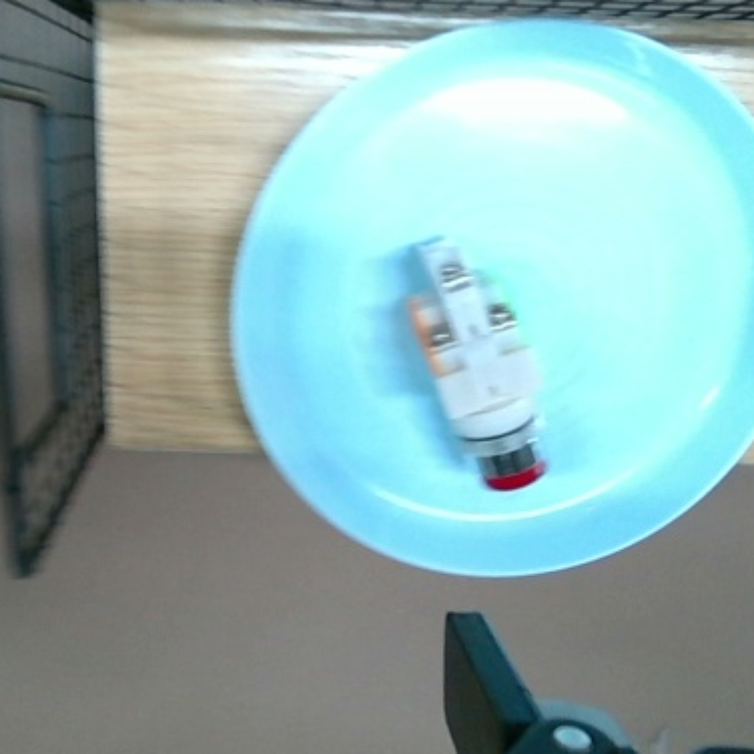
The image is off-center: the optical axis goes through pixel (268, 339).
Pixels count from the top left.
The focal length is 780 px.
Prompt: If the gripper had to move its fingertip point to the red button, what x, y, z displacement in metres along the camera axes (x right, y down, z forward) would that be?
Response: (0.074, -0.056, 0.069)

